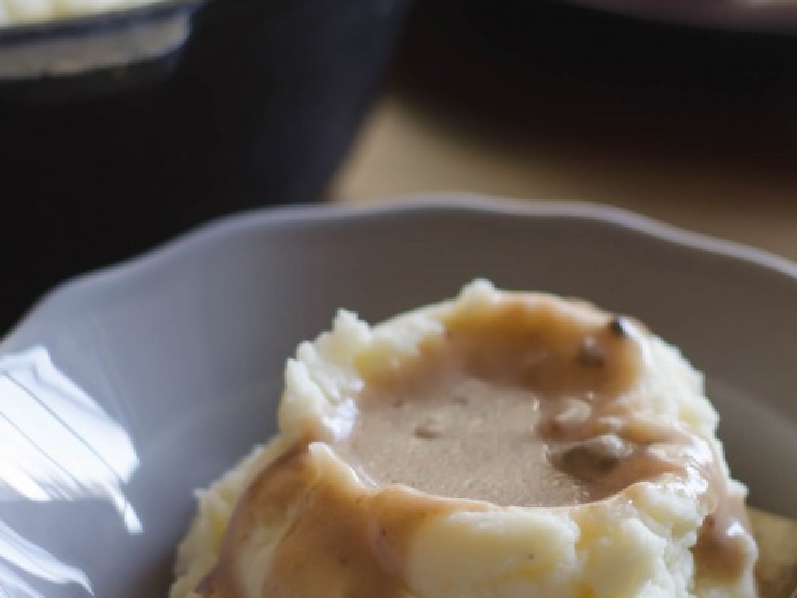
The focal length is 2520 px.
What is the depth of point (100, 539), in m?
0.45
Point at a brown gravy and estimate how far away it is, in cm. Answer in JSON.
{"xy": [411, 471], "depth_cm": 43.1}
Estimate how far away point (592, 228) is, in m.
0.51
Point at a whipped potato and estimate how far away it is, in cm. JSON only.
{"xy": [476, 541], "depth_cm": 39.8}
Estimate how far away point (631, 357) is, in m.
0.45
